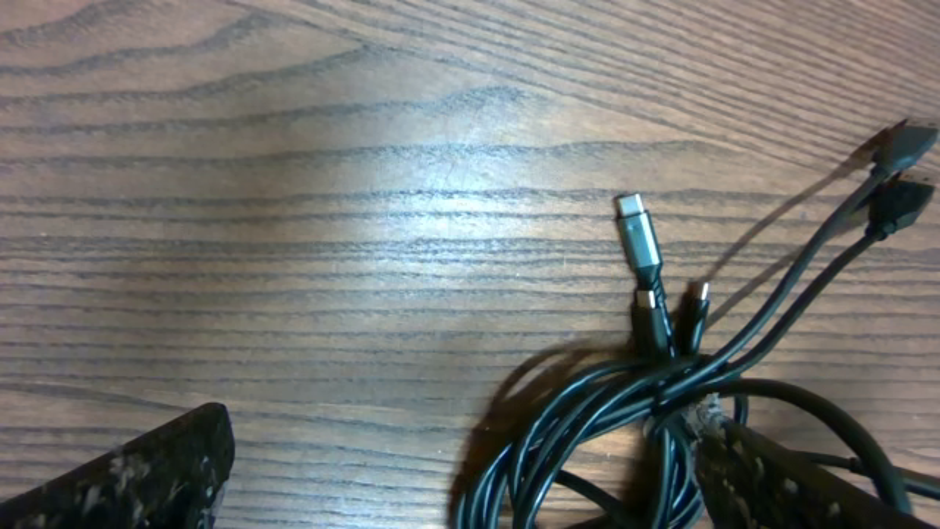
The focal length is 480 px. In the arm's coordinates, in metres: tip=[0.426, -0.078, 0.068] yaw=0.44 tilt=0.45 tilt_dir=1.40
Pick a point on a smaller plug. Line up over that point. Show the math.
Smaller plug: at (902, 197)
Where the gripper would land: (411, 342)
Offset right in the picture ≈ 0.213 m
Offset up in the picture ≈ 0.055 m
Picture right, in the arm's axes = (cos(yaw), sin(yaw)) = (cos(0.44), sin(0.44)) = (0.905, 0.426)
Picture up, in the arm's axes = (-sin(yaw), cos(yaw)) = (-0.426, 0.905)
Move = offset right × picture right + offset up × picture up = 0.213 × (0.905, 0.426) + 0.055 × (-0.426, 0.905) = (0.169, 0.141) m
Goal = tip + move = (0.426, -0.078) + (0.169, 0.141) = (0.595, 0.063) m
Length of the move = √(0.169² + 0.141²) = 0.220 m
Already lined up (within 0.02 m)? 0.220 ≥ 0.02, so no
